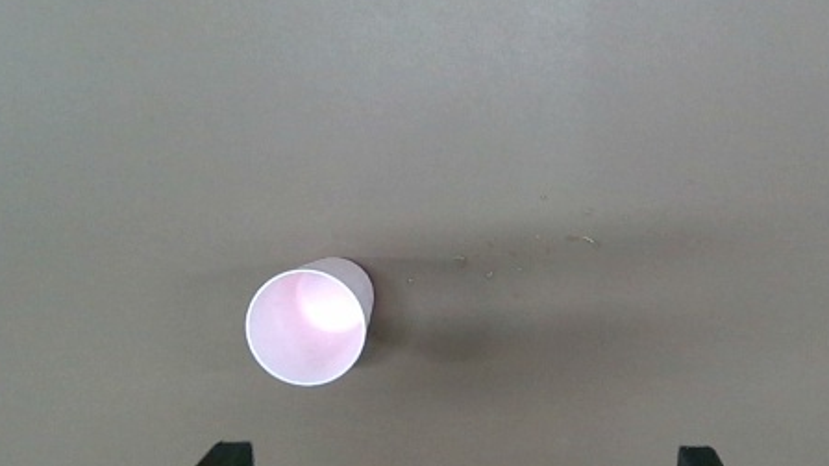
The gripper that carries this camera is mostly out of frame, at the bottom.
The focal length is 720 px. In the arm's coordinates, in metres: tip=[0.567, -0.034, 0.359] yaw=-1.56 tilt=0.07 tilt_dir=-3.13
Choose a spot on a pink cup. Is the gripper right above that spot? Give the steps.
Pink cup: pixel (309, 313)
Spot straight below the gripper: (500, 197)
Offset right in the image ≈ -0.144 m
Offset up in the image ≈ -0.083 m
Image right, in the arm's axes = (cos(yaw), sin(yaw)) = (cos(-1.56), sin(-1.56)) = (0.011, -1.000)
Image up, in the arm's axes = (-sin(yaw), cos(yaw)) = (1.000, 0.011)
Move = offset right * image right + offset up * image up = -0.144 * (0.011, -1.000) + (-0.083) * (1.000, 0.011) = (-0.085, 0.143) m
Target = tip + move = (0.567, -0.034) + (-0.085, 0.143) = (0.482, 0.109) m
Length of the move = sqrt((-0.085)^2 + 0.143^2) = 0.166 m
Lined up (within 0.02 m)? 0.166 >= 0.02, so no
